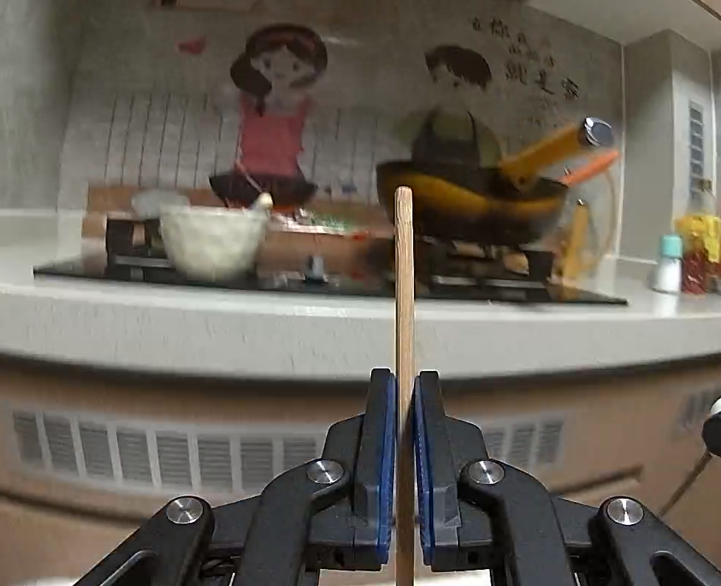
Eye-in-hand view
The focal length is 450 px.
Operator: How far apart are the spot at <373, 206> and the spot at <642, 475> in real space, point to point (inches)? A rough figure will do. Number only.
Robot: 29
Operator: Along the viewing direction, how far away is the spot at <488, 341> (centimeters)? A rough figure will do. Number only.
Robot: 38
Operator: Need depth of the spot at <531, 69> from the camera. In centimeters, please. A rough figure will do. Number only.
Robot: 97
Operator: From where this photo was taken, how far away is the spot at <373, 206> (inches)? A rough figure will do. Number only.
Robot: 37
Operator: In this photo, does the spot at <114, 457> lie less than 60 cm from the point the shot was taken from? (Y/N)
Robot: Y
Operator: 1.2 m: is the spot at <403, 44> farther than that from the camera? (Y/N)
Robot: N
